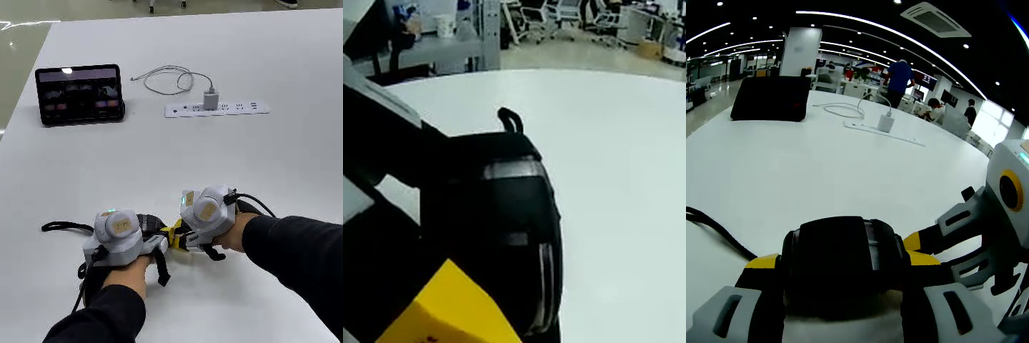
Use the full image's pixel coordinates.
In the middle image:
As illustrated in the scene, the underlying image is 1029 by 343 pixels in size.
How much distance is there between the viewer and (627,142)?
290mm

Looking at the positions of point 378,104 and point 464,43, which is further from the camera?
point 464,43

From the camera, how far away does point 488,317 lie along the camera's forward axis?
7.4cm

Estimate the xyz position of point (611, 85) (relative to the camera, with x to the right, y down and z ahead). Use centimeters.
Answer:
(14.4, -13.7, 44.4)

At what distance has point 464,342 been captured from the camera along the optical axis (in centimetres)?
6.9

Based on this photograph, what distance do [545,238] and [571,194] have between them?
5.51 inches

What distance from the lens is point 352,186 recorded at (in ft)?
0.249

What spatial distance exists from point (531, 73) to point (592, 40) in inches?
189.01

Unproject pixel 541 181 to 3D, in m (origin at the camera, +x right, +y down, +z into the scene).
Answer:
(0.008, 0.003, 0.091)

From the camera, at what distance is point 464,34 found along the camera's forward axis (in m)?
1.033

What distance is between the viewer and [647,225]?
19.5cm

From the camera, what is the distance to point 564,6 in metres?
4.218

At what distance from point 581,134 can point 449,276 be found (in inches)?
9.77

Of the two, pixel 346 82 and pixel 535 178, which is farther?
pixel 346 82

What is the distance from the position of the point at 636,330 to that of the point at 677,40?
489.3 cm

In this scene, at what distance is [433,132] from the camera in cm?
14.5

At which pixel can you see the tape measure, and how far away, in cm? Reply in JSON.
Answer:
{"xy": [503, 222], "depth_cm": 8.4}

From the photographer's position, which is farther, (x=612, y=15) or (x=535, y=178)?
(x=612, y=15)
